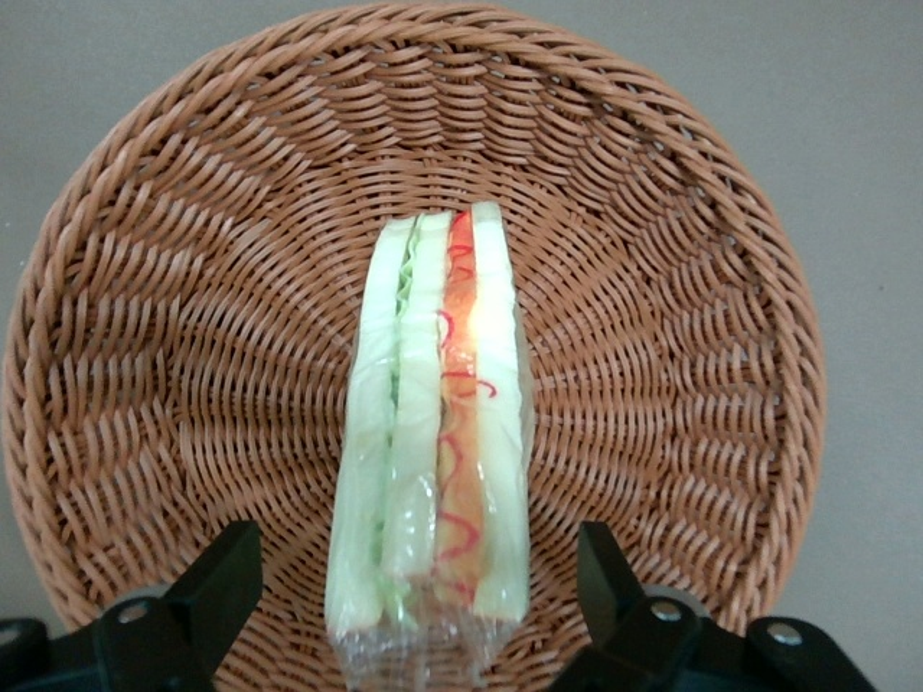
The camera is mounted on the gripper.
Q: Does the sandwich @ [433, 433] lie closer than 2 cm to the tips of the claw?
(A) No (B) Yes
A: A
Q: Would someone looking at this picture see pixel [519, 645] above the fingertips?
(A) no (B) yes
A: A
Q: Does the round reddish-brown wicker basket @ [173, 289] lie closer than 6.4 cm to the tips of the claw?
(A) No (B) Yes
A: A
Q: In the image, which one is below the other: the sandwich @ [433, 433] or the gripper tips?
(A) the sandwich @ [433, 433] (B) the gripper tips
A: B
